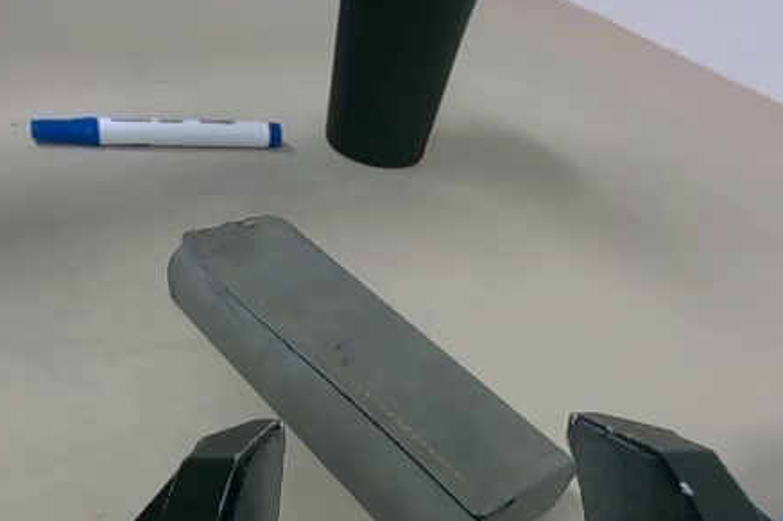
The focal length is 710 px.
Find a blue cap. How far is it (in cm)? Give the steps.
Position in the image: (81, 133)
Opposite edges: (31, 131), (99, 131)
Apparent span = 99 − 31 = 68 px
Actual span ≈ 3.2 cm
Depth = focal length × actual span / apparent span = 710 × 3.2 / 68 = 33.4 cm
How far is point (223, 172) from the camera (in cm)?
36.4
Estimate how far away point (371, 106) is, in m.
0.38
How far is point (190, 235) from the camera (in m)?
0.26
